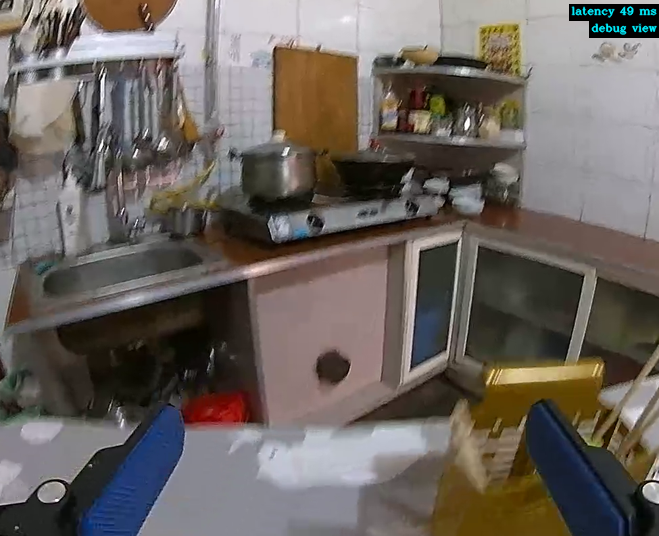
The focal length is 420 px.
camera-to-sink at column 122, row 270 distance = 103 cm
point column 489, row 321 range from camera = 159 cm
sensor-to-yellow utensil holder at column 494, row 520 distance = 23 cm
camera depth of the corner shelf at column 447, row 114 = 188 cm
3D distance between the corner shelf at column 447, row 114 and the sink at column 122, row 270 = 159 cm
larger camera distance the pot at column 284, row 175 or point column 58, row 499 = the pot at column 284, row 175
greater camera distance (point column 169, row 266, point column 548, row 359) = point column 548, row 359
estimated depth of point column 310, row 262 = 121 cm
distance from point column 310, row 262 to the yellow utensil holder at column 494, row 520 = 102 cm
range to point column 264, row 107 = 156 cm
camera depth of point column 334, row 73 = 169 cm
